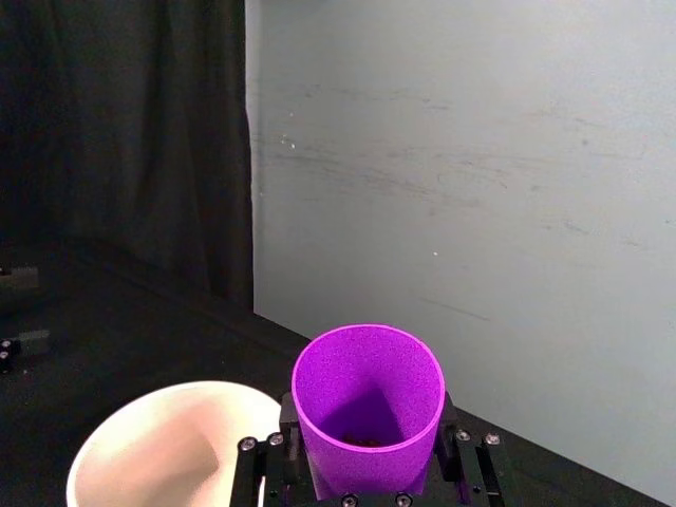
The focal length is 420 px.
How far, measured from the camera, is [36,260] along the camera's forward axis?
68.6 centimetres

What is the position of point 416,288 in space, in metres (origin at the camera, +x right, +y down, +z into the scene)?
(0.145, 0.064, 0.760)

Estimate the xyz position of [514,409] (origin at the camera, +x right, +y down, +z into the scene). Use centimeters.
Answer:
(30.7, 26.9, 71.5)

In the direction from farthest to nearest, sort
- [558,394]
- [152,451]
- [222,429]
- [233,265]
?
[233,265] → [558,394] → [222,429] → [152,451]

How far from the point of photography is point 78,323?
52.2cm

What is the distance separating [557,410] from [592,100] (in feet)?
1.56

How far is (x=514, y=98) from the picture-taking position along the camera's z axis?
59.0cm

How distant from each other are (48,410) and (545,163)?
26.15 inches

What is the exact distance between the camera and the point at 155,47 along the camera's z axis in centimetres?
74.3

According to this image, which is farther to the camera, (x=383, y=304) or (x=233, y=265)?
(x=233, y=265)

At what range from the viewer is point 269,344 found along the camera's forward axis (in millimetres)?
505

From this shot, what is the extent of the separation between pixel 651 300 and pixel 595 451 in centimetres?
27.2

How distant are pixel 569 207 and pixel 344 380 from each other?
54.4cm

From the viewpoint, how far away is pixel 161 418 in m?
0.31

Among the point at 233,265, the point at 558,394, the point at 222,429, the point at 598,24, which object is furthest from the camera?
the point at 233,265

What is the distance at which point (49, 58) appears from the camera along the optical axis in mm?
691

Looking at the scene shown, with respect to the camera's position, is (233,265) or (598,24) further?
(233,265)

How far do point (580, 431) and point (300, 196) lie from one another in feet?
2.12

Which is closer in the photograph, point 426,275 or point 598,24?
point 598,24

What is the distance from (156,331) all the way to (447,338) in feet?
1.60

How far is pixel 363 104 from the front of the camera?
0.72m

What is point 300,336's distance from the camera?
0.53 meters

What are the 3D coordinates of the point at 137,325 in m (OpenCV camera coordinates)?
(-0.254, 0.092, 0.527)
